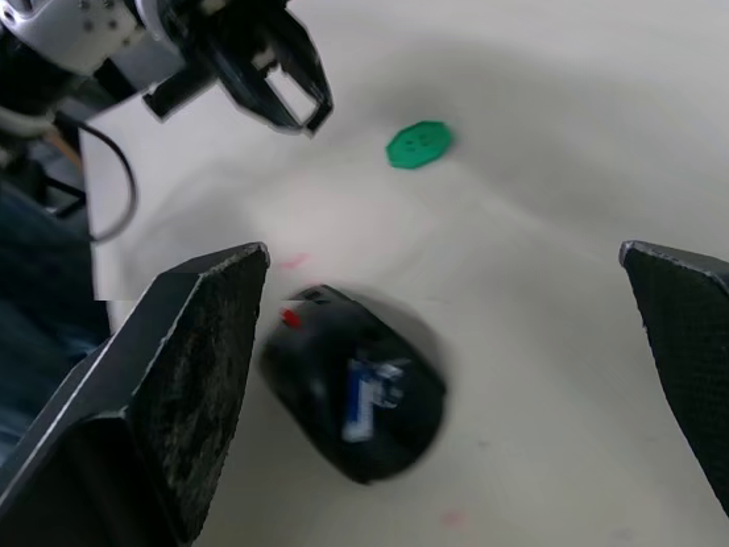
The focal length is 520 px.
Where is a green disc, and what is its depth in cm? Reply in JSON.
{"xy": [419, 145], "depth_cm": 34.8}
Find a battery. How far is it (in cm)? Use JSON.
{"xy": [364, 396], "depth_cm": 21.4}
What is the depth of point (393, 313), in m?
0.270
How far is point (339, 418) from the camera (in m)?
0.214
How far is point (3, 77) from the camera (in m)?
0.273
